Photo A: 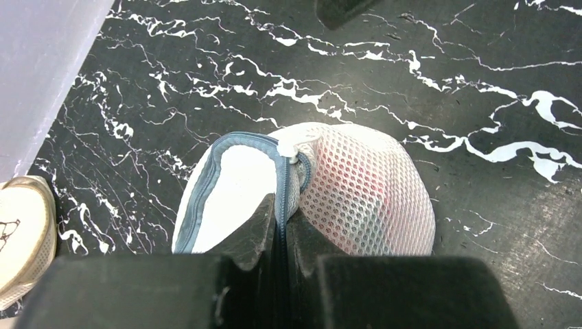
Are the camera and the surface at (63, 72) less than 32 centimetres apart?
Nope
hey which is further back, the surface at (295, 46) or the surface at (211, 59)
The surface at (211, 59)
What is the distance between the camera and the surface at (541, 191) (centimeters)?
20.8 centimetres
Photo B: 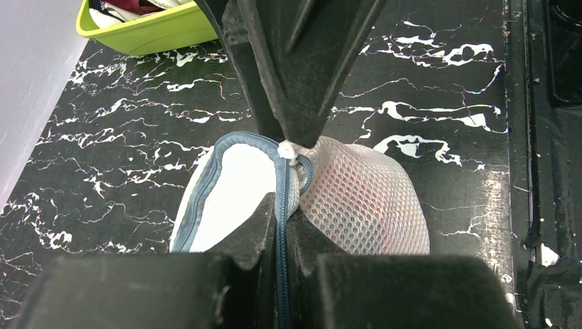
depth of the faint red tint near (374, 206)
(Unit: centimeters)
16.6 centimetres
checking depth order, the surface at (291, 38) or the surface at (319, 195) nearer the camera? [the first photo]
The surface at (319, 195)
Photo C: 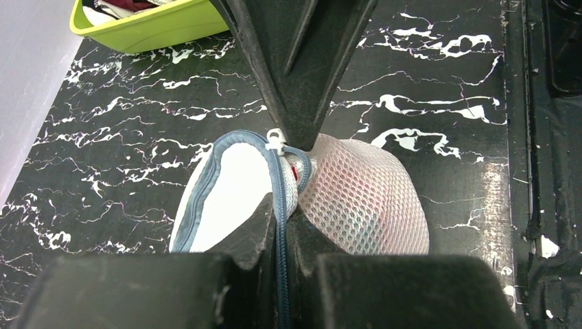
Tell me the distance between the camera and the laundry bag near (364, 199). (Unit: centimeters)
16.7 centimetres
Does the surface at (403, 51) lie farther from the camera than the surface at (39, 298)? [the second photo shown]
Yep
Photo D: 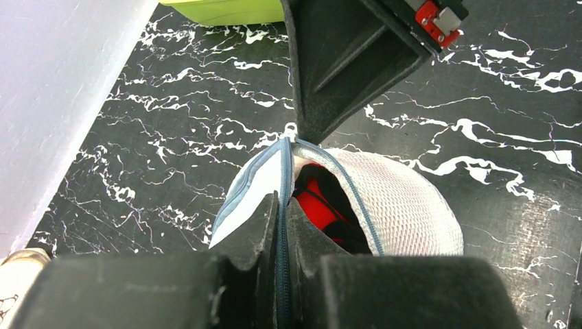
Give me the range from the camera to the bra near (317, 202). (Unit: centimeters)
19.1 centimetres
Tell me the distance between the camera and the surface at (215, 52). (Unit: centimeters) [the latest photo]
48.2 centimetres
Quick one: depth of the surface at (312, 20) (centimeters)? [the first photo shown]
31.8 centimetres
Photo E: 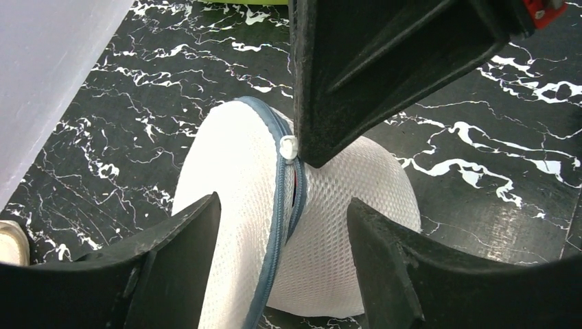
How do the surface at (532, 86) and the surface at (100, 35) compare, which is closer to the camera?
The surface at (532, 86)
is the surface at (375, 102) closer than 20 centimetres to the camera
Yep
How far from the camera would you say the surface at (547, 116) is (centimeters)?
27.3 centimetres
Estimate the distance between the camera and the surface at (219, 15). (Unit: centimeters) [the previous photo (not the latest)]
44.9 centimetres
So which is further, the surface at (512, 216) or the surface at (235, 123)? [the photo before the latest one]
The surface at (235, 123)
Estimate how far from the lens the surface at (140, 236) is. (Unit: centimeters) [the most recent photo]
9.4 centimetres
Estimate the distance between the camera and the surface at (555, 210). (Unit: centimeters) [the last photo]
24.8 centimetres
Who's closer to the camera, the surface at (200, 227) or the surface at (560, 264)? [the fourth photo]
The surface at (560, 264)
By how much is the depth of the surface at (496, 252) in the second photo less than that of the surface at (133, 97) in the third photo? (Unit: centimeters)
23.5 centimetres
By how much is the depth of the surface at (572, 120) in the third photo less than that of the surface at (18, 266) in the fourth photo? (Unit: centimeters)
21.7 centimetres
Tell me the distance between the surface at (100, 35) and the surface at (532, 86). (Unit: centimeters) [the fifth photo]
66.2 centimetres
